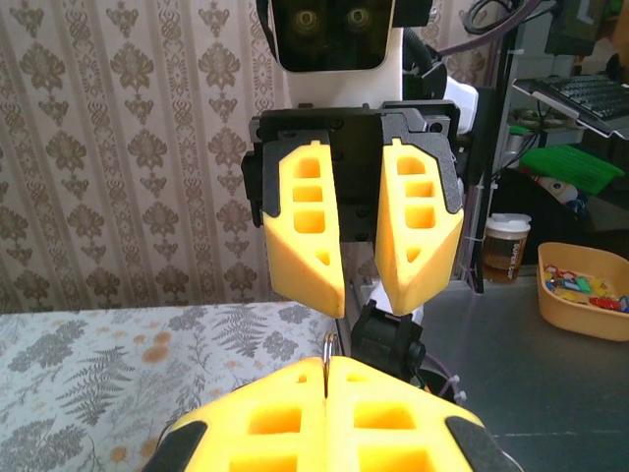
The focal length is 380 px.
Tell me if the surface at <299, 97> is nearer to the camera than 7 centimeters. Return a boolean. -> False
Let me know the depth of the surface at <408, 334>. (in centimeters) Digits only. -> 45.2
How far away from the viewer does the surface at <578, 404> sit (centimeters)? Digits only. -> 52.8
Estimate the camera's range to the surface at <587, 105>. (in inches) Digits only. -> 23.2
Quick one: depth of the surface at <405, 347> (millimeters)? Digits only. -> 450
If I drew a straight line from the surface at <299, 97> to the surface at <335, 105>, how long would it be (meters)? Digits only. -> 0.017
